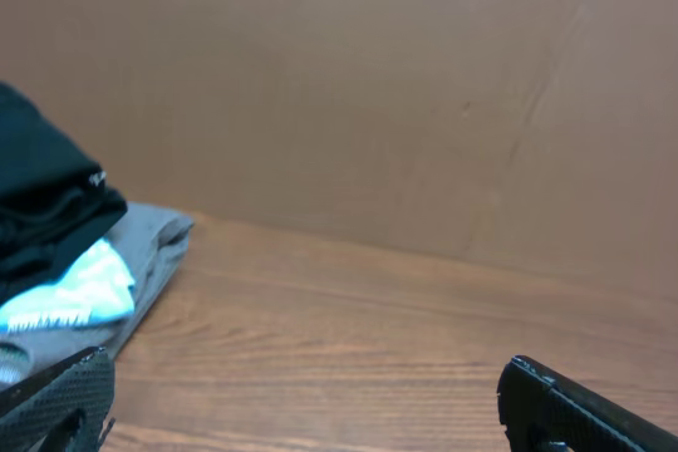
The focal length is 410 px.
Q: how far the dark fabric at (14, 206) from gripper fingers
Round it.
A: 27 cm
